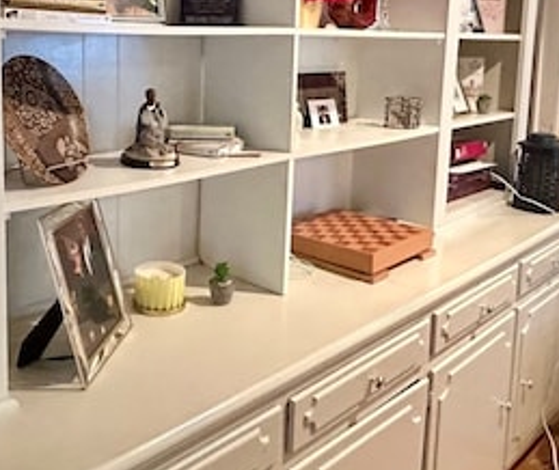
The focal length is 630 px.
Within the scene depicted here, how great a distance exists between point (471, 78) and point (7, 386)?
73.3 inches

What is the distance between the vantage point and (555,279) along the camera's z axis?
90.1 inches

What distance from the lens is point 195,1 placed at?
1.41 meters

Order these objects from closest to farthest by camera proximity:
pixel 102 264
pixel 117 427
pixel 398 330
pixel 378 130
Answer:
1. pixel 117 427
2. pixel 102 264
3. pixel 398 330
4. pixel 378 130

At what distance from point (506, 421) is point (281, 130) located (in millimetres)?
1268

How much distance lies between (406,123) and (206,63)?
683 millimetres

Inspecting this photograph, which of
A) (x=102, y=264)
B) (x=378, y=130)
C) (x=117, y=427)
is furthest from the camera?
(x=378, y=130)

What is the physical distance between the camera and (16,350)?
4.11 ft

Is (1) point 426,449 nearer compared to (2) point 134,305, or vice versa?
(2) point 134,305

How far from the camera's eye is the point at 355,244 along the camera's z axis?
5.65 ft

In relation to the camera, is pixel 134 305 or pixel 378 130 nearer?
pixel 134 305

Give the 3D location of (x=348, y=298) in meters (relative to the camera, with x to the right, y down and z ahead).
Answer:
(0.16, 0.13, 1.57)

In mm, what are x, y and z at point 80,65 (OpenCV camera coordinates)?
(-441, -378, 1332)

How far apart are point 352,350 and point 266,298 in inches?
9.8

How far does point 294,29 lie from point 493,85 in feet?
4.29

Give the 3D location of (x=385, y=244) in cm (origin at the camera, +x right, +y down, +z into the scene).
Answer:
(28, 1, 174)

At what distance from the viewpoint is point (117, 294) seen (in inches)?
52.5

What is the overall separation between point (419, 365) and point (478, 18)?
1231 mm

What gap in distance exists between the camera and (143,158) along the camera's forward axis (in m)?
1.26

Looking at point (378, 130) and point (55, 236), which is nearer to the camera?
point (55, 236)

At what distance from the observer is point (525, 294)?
2088 mm

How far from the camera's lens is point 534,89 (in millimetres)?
2925

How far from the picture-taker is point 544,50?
2.94 metres
